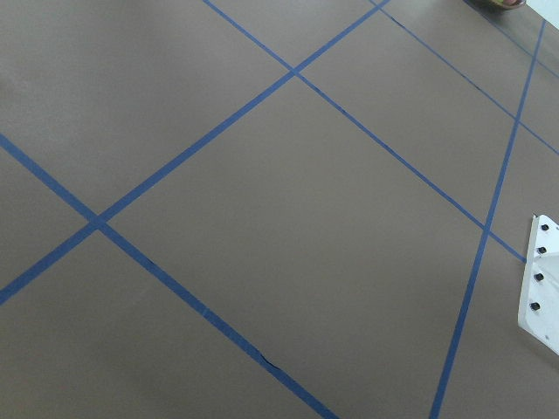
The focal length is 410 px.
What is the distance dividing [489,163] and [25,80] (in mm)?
735

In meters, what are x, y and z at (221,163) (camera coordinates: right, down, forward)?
(-0.071, -0.058, 0.493)

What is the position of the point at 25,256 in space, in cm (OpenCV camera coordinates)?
(-22.1, 3.9, 35.3)

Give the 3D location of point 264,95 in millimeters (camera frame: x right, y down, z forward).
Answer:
(-22, -168, 589)

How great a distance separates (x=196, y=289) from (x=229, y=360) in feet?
0.244

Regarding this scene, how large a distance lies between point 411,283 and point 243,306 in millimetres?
233

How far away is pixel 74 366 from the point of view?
326 mm

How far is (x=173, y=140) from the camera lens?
0.482m

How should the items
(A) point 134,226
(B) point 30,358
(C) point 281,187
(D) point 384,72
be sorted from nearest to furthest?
1. (B) point 30,358
2. (A) point 134,226
3. (C) point 281,187
4. (D) point 384,72

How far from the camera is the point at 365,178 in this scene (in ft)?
1.922

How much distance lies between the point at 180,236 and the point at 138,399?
0.156 metres

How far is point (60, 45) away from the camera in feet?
1.592

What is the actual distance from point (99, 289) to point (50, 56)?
0.959ft

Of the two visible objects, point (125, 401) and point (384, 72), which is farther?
point (384, 72)

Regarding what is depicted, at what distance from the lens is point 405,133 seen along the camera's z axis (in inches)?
27.11

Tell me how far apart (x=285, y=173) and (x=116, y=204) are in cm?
21.2

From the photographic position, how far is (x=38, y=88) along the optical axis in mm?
443

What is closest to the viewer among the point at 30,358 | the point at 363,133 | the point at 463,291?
the point at 30,358

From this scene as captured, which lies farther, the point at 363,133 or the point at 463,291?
the point at 363,133

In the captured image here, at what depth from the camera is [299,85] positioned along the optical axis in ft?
2.082

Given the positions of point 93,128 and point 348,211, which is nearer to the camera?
point 93,128

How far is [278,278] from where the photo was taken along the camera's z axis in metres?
0.443

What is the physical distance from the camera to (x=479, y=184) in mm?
699
